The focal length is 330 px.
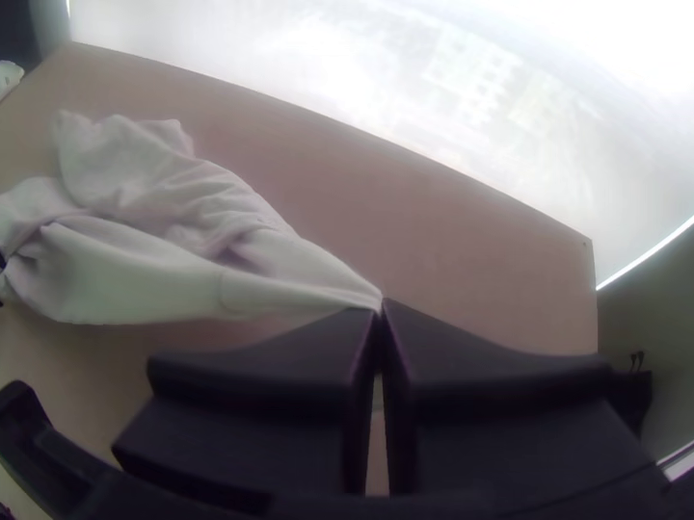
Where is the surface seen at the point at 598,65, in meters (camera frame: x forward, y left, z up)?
(0.340, -0.393, 0.300)

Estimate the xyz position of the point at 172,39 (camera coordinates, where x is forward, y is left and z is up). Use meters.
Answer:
(0.569, 0.433, 0.496)

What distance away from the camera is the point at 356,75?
528 mm

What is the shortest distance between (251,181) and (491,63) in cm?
41.7

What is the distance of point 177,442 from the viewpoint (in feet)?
0.115

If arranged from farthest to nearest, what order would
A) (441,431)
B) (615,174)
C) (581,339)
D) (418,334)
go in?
(615,174), (581,339), (418,334), (441,431)

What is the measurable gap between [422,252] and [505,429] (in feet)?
1.105

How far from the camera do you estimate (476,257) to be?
0.376m

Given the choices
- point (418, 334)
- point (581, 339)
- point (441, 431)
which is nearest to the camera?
point (441, 431)

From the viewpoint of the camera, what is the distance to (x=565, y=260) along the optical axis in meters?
0.399

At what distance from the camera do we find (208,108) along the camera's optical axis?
1.343 feet

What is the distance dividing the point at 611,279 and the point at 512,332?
0.603 m

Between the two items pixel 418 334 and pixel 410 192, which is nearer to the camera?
pixel 418 334

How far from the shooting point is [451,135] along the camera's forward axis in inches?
21.90

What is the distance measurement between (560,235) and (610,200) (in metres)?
0.252

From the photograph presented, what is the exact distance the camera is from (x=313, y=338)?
0.220ft

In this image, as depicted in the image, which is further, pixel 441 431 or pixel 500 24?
pixel 500 24

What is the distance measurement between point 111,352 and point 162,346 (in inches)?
2.53

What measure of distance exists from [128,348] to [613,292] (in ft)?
3.357

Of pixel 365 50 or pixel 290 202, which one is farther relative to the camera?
pixel 365 50

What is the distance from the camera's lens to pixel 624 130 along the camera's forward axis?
395mm

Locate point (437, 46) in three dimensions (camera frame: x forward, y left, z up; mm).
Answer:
(444, -141, 347)

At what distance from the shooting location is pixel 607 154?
44.7 centimetres
